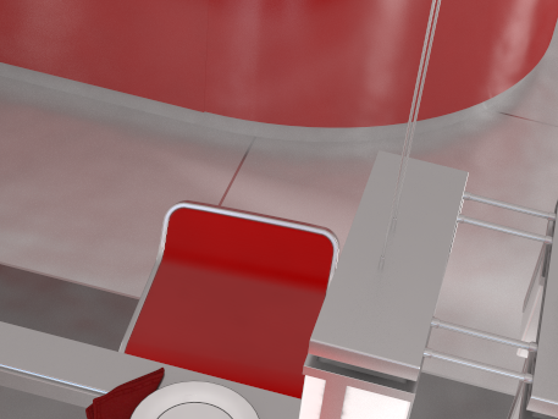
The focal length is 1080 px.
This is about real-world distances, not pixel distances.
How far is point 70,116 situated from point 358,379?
327 centimetres

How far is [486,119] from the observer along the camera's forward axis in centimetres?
434

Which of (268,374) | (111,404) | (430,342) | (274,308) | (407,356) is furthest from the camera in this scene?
(430,342)

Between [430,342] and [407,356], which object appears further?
[430,342]

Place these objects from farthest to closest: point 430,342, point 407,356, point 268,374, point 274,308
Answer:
point 430,342 → point 274,308 → point 268,374 → point 407,356

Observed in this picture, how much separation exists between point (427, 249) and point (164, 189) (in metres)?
2.81

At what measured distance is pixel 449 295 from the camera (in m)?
3.53

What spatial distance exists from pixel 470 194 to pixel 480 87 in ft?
10.3

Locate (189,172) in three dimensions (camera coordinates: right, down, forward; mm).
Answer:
(-312, -127, 3901)

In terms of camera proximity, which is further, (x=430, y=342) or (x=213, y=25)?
(x=213, y=25)

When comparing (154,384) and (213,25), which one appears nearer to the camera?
(154,384)

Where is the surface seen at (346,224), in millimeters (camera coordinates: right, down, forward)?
(234, 51, 3760)

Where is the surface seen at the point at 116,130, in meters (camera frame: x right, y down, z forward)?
(-0.59, -0.29, 4.05)

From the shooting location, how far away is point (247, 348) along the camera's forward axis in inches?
89.5

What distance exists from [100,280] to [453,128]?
62.2 inches

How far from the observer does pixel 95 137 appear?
401 cm

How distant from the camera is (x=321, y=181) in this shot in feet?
12.9

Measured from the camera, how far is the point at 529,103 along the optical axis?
4454mm

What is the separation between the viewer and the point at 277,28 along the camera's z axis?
12.3 ft

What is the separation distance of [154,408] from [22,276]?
1.75 metres

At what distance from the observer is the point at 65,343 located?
1899 mm

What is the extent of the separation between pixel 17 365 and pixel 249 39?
215 centimetres

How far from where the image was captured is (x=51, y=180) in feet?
12.5
